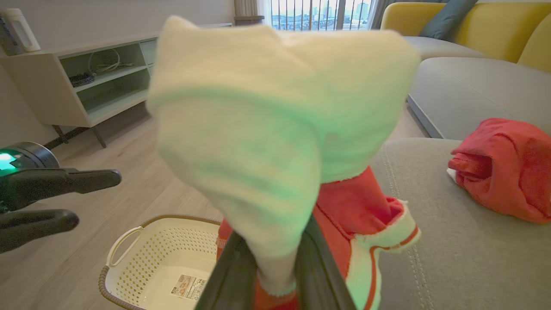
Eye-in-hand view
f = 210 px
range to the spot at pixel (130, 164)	109.8 cm.
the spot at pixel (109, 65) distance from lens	136.1 cm.
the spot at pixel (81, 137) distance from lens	139.6 cm.
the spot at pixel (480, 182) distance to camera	27.1 cm.
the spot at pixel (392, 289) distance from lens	26.0 cm.
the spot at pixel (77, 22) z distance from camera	126.7 cm.
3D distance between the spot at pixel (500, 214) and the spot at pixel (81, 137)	197.1 cm.
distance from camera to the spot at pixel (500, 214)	26.3 cm.
